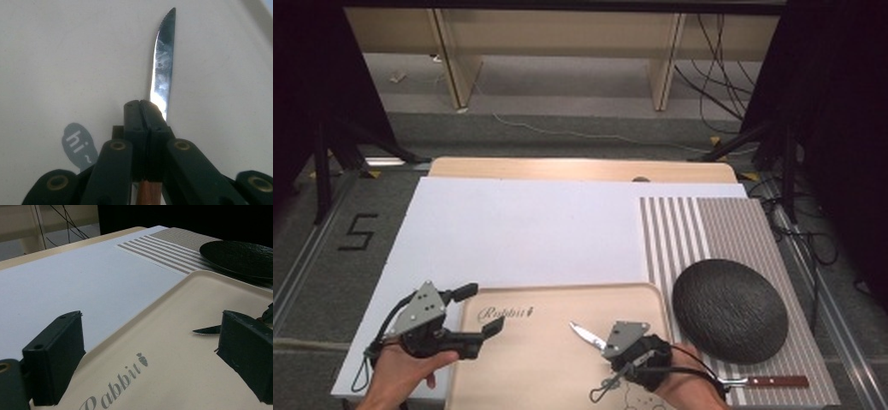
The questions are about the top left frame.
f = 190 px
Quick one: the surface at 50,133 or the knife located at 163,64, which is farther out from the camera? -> The knife located at 163,64
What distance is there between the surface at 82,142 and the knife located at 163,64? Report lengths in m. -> 0.078m
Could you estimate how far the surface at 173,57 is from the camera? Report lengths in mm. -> 141mm
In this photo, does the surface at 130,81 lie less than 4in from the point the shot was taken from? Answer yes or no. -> No
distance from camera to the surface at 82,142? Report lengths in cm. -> 11.3cm
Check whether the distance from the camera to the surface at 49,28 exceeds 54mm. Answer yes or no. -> Yes
